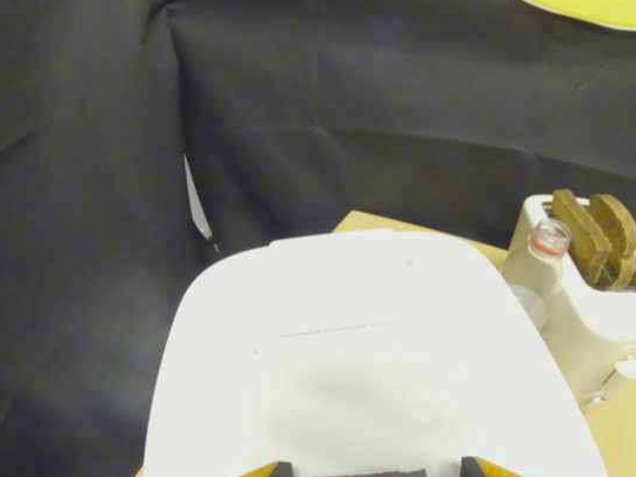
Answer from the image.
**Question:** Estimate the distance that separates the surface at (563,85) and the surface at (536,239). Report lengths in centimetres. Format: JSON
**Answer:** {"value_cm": 33.4}

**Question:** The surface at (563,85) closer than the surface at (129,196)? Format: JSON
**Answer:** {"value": true}

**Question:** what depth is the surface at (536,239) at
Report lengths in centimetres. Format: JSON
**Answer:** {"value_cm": 26.7}

